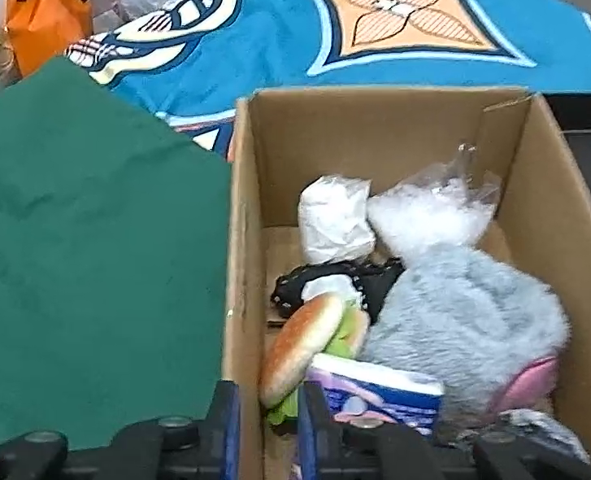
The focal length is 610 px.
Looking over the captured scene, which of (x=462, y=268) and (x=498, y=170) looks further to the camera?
(x=498, y=170)

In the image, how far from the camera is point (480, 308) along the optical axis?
23.9 centimetres

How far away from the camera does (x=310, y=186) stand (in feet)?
1.00

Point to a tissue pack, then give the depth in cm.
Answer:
(380,394), 21.6 cm

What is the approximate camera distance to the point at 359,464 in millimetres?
96

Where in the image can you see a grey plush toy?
(472, 308)

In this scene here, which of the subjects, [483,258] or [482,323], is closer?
[482,323]

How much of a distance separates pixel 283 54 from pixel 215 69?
2.30 inches

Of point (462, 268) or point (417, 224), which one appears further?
point (417, 224)

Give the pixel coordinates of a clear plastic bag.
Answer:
[428, 212]

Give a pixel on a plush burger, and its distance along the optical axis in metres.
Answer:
(306, 340), 0.243 metres

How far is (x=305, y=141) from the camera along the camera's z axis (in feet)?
1.03

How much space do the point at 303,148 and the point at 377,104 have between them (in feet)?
0.15

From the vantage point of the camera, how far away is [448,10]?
1.720 feet

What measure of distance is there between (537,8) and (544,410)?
16.32 inches

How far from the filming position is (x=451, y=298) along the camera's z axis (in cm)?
24.3

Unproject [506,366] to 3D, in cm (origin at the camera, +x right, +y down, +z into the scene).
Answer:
(8.2, 4.8, 22.1)

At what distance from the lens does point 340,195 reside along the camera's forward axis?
0.993 feet

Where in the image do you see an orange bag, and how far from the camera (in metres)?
(47,14), 1.161 metres

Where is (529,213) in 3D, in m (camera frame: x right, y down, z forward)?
(0.126, -0.014, 0.309)

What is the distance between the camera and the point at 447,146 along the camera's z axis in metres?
0.32
